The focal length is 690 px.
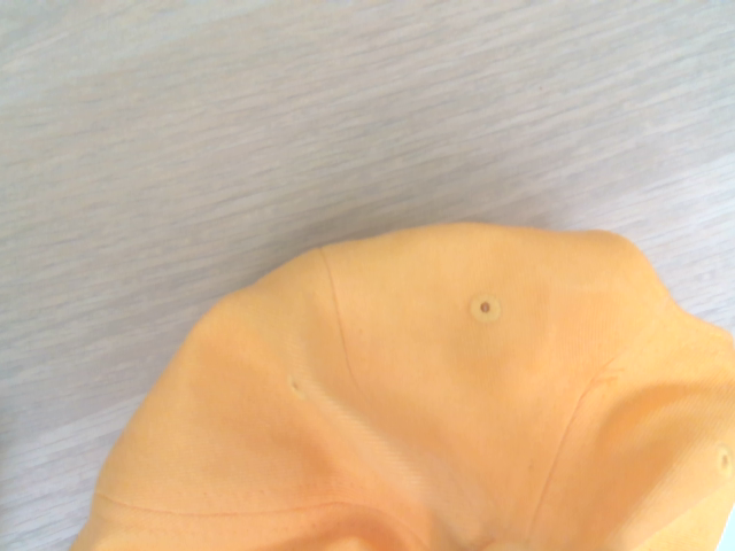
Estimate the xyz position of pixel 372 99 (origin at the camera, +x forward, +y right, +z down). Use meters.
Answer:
(0.229, 0.001, -0.056)

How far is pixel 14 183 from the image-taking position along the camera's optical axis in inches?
8.95

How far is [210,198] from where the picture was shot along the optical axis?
0.759ft

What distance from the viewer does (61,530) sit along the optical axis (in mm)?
244

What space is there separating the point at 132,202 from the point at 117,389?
0.06m

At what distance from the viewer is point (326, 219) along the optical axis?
23.4cm

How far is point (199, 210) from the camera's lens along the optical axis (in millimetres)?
232

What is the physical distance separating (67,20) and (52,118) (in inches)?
1.23

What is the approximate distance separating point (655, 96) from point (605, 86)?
1.7cm

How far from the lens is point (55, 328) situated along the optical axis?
23.4cm

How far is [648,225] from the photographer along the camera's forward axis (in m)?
0.24

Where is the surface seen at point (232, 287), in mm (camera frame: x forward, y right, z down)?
(235, -46, 6)

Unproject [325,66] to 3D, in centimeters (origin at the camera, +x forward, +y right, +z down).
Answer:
(22.6, -1.4, -6.6)

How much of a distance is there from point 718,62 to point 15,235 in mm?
237

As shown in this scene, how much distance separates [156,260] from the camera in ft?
0.77

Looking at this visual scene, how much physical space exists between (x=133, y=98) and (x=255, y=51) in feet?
0.14

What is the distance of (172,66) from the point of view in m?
0.23

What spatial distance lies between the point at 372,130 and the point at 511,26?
55 millimetres
